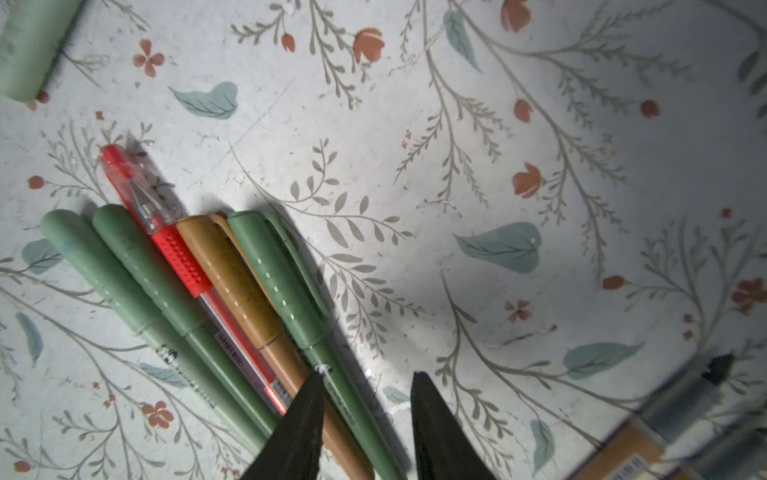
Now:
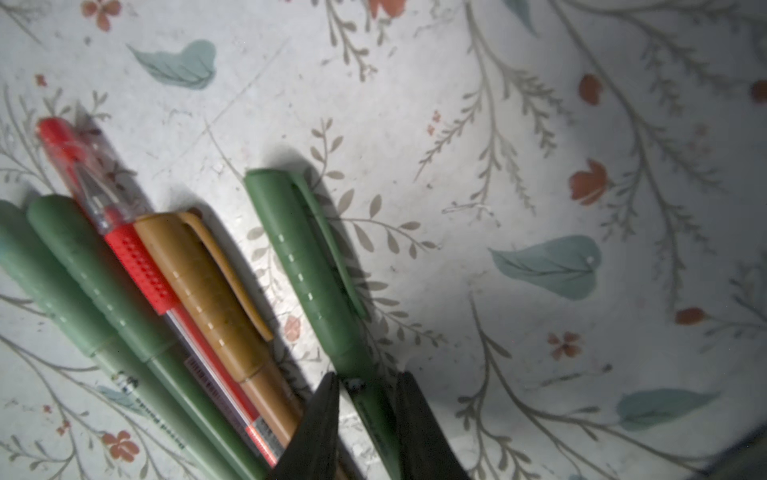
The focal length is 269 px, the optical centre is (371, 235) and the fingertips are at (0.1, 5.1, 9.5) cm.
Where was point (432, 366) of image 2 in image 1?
[414, 332]
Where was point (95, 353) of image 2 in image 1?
[142, 330]
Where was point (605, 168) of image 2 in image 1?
[539, 169]
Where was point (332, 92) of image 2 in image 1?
[328, 118]
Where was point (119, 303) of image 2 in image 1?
[163, 289]
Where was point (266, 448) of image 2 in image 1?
[281, 405]
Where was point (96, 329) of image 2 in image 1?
[144, 310]
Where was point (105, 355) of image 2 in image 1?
[151, 332]
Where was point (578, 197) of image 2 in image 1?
[520, 192]
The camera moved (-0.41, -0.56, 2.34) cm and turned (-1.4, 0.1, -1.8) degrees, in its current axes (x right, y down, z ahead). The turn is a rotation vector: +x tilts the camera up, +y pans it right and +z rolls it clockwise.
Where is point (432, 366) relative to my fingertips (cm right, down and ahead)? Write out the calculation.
Same point in image 1: (414, 332)
Lens distortion: small
Without the rotation = (414, 332) rotated by (1.4, -0.1, 1.8) degrees = (410, 326)
Disparity in y = 326 - 366 = -40 px
Pixels from centre = 326 - 235 = 91 px
Depth = (focal length * move down - pixels from centre * move ahead) / disparity = (269 * (-0.56) - 91 * 2.34) / (-40) = (-150.64 - 212.94) / (-40) = -363.58 / (-40) = 9.1 cm
Right of the camera ~ 2.1 cm
Down from the camera ~ 4.1 cm
Offset = (right, down, depth) - fingertips = (2.1, 4.1, 9.1) - (0.1, 5.1, 9.5) = (2.0, -1.0, -0.4) cm
Between the fingers? maybe
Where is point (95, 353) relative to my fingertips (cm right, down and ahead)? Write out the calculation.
Same point in image 1: (142, 330)
Lens distortion: small
Without the rotation = (142, 330) rotated by (1.4, -0.1, 1.8) degrees = (140, 316)
Disparity in x = 140 - 95 = 45 px
Pixels from centre = 140 - 371 = -231 px
Depth = (focal length * move right - pixels from centre * move ahead) / disparity = (269 * (-0.41) - (-231) * 2.34) / 45 = (-110.29 - (-540.54)) / 45 = 430.25 / 45 = 9.6 cm
Right of the camera ~ -9.9 cm
Down from the camera ~ 3.9 cm
Offset = (right, down, depth) - fingertips = (-9.9, 3.9, 9.6) - (0.1, 5.1, 9.5) = (-10.0, -1.2, 0.1) cm
Between the fingers? no
